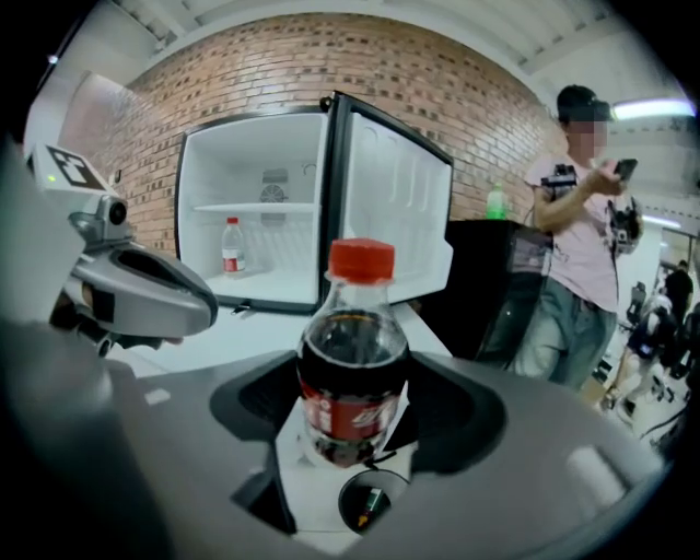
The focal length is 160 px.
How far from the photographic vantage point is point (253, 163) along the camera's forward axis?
1.485 ft

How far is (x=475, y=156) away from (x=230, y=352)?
124.3cm

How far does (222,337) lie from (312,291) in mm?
218

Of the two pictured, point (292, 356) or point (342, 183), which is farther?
point (342, 183)

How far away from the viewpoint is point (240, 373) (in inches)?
2.55

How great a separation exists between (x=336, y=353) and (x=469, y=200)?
3.268ft

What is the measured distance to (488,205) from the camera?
60.1 cm

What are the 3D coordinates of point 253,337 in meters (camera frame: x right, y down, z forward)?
(-0.202, 0.128, 0.296)

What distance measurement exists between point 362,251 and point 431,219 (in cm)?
44.0

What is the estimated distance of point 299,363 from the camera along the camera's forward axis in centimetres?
9.5

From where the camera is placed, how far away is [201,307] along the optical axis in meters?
0.07

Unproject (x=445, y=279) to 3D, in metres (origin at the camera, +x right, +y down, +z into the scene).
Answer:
(0.276, 0.014, 0.451)

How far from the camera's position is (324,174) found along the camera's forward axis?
271 mm

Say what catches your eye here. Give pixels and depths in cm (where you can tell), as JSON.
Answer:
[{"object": "cola bottle", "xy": [352, 377], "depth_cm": 7.9}, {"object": "black cabinet", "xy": [493, 272], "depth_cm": 40.8}, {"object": "green bottle", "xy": [496, 202], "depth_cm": 56.1}, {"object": "clear bottle", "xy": [231, 249]}]

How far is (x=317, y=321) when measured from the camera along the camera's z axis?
3.83 inches

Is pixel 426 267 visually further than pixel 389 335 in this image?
Yes

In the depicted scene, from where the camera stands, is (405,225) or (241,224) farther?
(241,224)

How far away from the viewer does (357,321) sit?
89mm
